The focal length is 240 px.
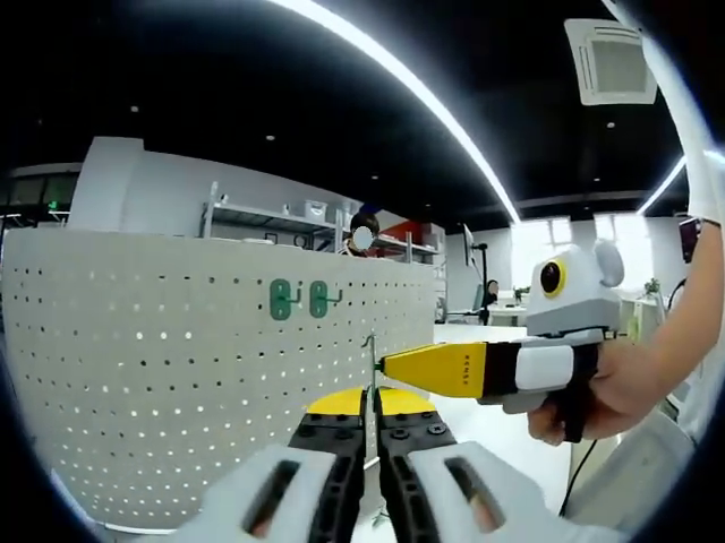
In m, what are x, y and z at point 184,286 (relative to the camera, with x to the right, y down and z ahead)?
(-0.166, 0.009, 0.173)

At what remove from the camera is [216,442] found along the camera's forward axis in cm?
17.2

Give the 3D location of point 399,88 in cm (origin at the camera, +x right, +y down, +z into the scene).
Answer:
(31.0, -175.3, 171.0)

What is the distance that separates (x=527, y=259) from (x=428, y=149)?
12.091ft

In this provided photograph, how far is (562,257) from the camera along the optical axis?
129mm

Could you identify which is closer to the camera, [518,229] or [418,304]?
[418,304]

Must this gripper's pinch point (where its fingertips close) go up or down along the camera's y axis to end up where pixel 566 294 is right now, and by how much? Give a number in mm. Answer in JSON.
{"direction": "up", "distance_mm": 38}

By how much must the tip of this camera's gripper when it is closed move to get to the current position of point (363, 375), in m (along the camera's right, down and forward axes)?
(-0.002, 0.095, 0.211)

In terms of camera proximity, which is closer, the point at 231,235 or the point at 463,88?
the point at 463,88

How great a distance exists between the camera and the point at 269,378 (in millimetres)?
231

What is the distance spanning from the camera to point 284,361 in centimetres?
24.7

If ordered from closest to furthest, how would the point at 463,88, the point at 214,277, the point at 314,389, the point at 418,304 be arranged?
the point at 214,277
the point at 314,389
the point at 418,304
the point at 463,88

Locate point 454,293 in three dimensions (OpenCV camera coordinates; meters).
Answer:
(1.971, 0.371, 5.070)

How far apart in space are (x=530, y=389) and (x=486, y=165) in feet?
10.859

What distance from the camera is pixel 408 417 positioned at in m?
0.075

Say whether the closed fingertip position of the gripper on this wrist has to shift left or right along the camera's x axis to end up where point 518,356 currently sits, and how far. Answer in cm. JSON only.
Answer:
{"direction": "right", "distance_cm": 7.5}

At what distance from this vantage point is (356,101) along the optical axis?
1.865m

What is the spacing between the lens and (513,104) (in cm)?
168.5

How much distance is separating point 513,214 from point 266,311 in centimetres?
528.4

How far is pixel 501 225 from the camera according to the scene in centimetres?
498.9

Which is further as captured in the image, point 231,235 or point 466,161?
point 466,161

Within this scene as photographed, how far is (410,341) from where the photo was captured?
430 mm

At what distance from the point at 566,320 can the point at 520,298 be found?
4068 mm

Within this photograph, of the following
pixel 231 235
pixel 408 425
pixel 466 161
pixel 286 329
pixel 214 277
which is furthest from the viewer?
pixel 466 161

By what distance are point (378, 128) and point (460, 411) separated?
8.861ft

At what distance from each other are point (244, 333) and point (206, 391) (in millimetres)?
76

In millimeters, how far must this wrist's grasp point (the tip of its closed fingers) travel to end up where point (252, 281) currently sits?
158
